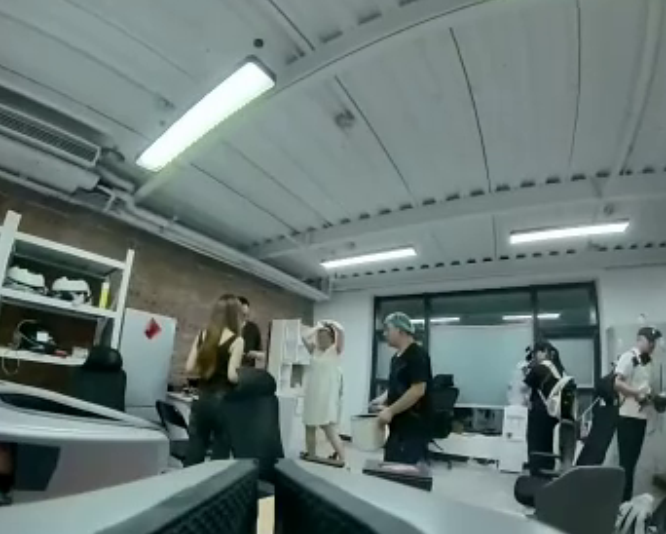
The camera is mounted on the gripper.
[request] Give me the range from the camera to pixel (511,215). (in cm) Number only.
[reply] 321.8
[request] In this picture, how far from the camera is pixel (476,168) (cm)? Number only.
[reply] 257.6
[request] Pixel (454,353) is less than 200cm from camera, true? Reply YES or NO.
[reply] NO
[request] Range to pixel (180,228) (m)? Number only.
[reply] 2.946
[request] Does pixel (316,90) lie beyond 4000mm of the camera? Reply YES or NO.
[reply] NO
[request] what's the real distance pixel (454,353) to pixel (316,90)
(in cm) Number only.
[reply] 410.5
